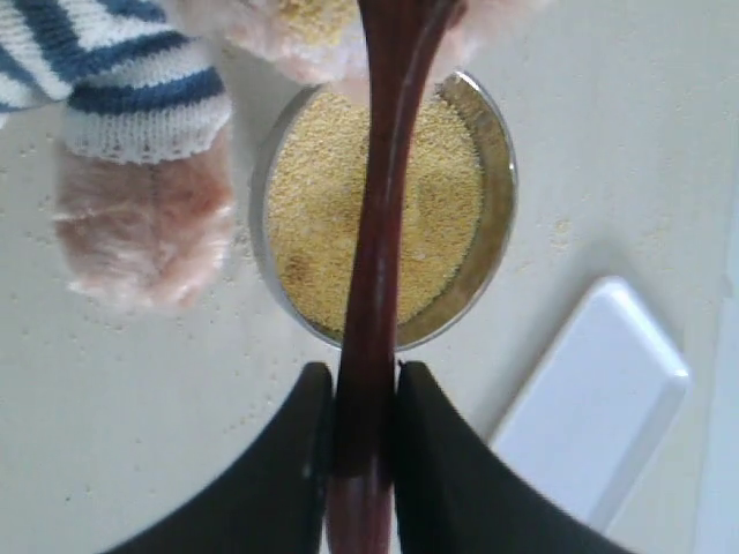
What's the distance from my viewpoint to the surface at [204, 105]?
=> About 158 mm.
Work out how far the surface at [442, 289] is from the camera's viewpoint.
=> About 299 mm.
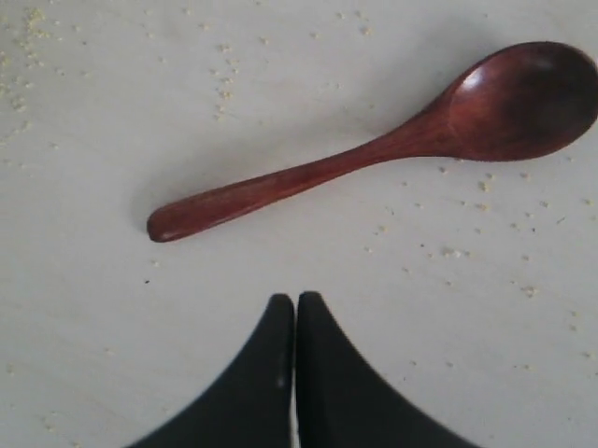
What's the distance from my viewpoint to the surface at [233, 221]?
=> About 196 mm.
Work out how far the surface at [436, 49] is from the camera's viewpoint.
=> About 181 mm.
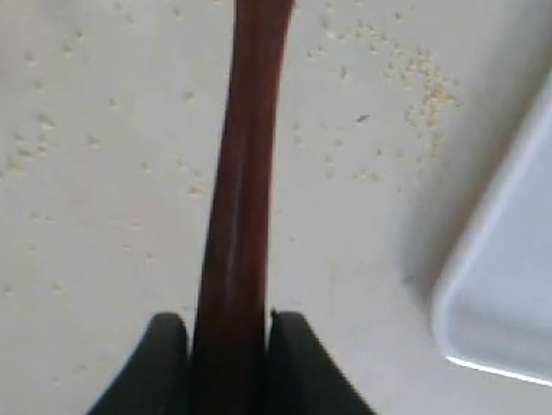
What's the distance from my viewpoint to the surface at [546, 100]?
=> About 275 mm.
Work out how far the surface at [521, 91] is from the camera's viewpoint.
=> About 276 mm.
